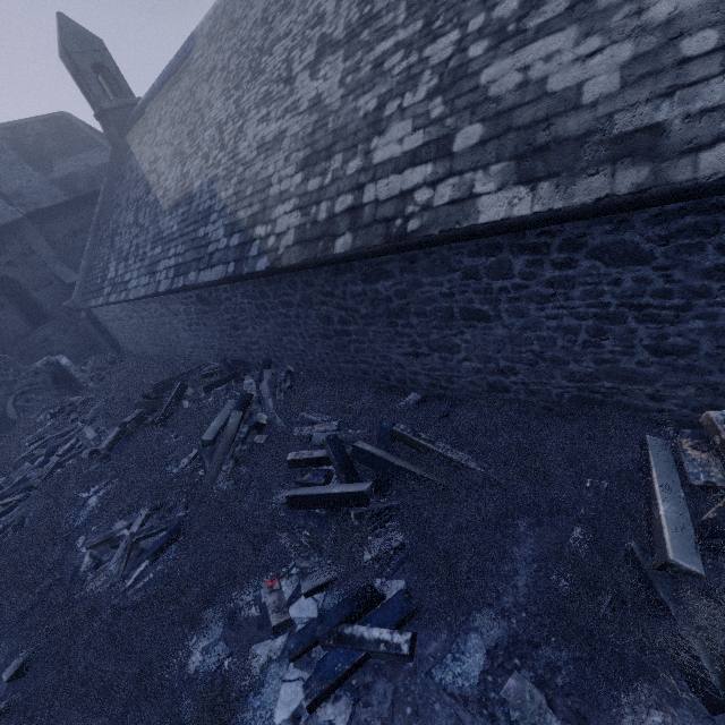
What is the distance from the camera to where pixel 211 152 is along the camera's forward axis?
29.6 feet

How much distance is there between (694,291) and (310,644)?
4.83 m

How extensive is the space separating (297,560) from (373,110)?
20.0 ft

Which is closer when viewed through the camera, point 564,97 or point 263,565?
point 564,97

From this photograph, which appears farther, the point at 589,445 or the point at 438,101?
the point at 438,101

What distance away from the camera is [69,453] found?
10.1 meters

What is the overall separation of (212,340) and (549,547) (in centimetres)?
937

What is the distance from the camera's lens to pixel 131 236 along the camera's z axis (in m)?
12.8

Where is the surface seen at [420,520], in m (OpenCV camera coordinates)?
(0.66, 1.79, 4.10)

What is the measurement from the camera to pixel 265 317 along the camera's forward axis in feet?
25.4

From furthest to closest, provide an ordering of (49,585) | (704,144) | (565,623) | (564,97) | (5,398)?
(5,398) → (49,585) → (564,97) → (565,623) → (704,144)

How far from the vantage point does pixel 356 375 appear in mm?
7070

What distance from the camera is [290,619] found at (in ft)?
13.1

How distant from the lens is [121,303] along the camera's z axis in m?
12.6

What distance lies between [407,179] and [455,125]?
0.76 meters

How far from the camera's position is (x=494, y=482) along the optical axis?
4.28 m

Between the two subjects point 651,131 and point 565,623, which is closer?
point 651,131

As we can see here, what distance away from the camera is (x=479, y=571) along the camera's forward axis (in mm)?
3584

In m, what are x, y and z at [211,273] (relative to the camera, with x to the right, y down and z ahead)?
(-3.24, -1.91, 7.77)

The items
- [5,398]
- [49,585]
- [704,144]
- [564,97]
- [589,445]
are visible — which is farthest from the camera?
[5,398]

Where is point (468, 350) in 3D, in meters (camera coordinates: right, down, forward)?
(1.47, -0.17, 5.04)

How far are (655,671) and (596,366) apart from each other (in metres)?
2.69

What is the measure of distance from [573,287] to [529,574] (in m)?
2.88
